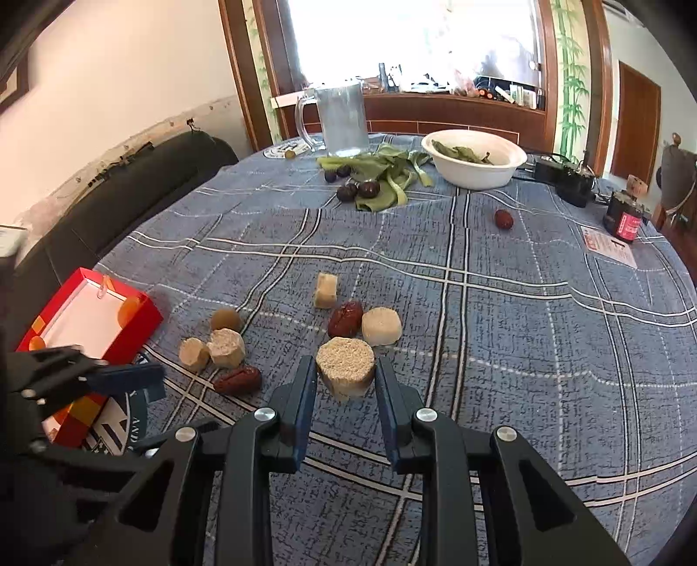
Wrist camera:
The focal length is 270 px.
I want the one farther from the camera, pixel (397, 95) or pixel (227, 184).
Pixel (397, 95).
20 cm — is pixel (410, 425) closer than that to the camera?
Yes.
Point to the black sofa, then give the depth in cm.
(131, 183), 77.3 cm
Where in the image do you see a round pale chunk, and how far from the camera (in cm)?
(346, 370), 11.3 cm
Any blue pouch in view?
No.
Roughly how far is the lone date located at (503, 218) from pixel (528, 396) in the actual scene?
18.8 cm.
Estimate the camera's range to the blue plaid tablecloth located at (523, 348).
14.7 cm.
